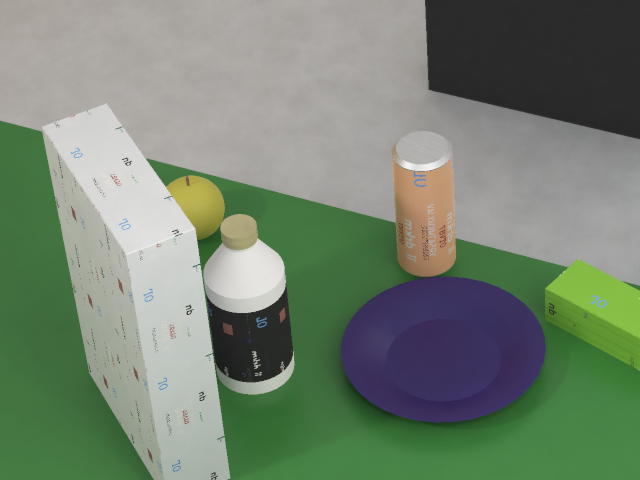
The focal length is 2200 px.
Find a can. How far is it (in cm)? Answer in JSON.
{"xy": [424, 203], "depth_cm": 191.5}
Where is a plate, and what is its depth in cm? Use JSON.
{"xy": [443, 349], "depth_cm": 190.6}
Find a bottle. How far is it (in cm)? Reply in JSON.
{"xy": [248, 310], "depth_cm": 181.9}
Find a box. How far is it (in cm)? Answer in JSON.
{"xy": [138, 296], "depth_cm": 164.4}
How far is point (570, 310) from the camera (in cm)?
189.7
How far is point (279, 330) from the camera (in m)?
1.852
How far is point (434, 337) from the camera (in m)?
1.918
